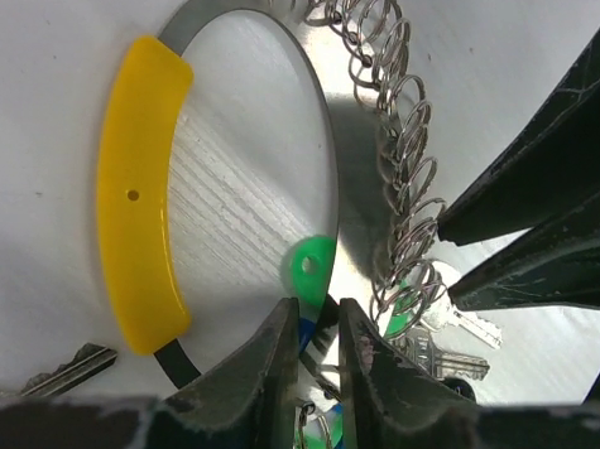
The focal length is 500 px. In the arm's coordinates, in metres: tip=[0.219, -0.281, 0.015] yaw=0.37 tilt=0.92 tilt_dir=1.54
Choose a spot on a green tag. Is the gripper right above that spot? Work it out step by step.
Green tag: at (313, 270)
Spot straight below the gripper: (306, 304)
Gap right in the picture ≈ 0.002 m
Gap up in the picture ≈ 0.011 m
Picture right, in the arm's axes = (cos(yaw), sin(yaw)) = (cos(0.37), sin(0.37)) = (0.932, 0.362)
Picture up, in the arm's axes = (-sin(yaw), cos(yaw)) = (-0.362, 0.932)
Move = gap right × picture right + gap up × picture up = 0.002 × (0.932, 0.362) + 0.011 × (-0.362, 0.932) = (-0.002, 0.011) m
Goal = tip + move = (0.219, -0.281) + (-0.002, 0.011) = (0.217, -0.270) m
Distance to move = √((-0.002)² + 0.011²) = 0.011 m
Lined up (within 0.02 m)? 0.011 < 0.02, so yes
